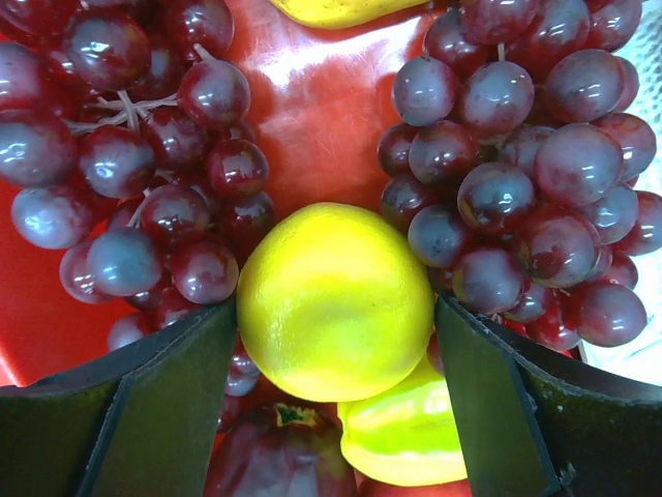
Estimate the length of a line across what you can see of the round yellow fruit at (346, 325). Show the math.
Physical span ≈ 6.9 cm
Edges: (279, 224), (388, 389)
Apparent span = √((388 - 279)² + (389 - 224)²) = 198 px
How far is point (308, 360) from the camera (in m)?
0.131
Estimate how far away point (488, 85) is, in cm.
11.4
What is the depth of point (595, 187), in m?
0.102
